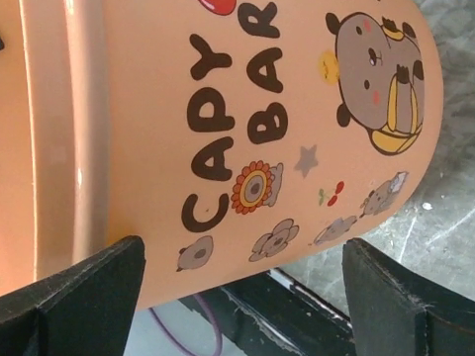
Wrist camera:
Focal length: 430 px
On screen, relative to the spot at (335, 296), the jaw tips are higher.
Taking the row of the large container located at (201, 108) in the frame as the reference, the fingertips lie below it.
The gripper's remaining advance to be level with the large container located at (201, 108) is 0.033 m.
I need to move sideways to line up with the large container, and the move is 0.014 m to the left.
